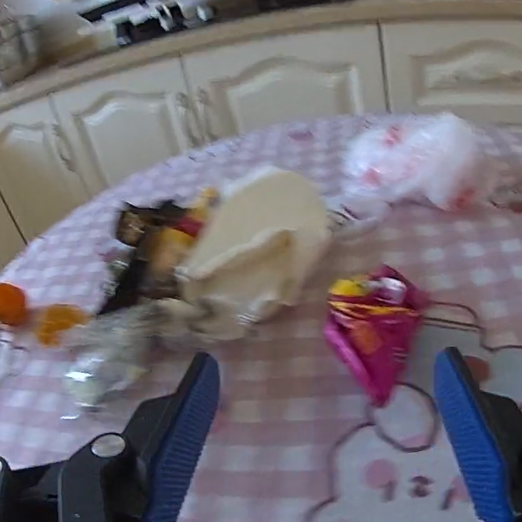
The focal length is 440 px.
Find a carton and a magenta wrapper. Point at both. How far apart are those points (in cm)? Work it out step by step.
Carton: at (260, 241), depth: about 21.1 cm
Magenta wrapper: at (377, 328), depth: about 17.8 cm
Gap in the image plane: about 6.4 cm
Depth gap = 21.1 - 17.8 = 3.3 cm
Straight-line distance = sqrt(gap in the image plane^2 + depth gap^2) = sqrt(6.4^2 + 3.3^2) = 7.2 cm
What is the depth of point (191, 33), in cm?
79.0
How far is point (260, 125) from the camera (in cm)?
90.0
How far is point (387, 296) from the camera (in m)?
0.188
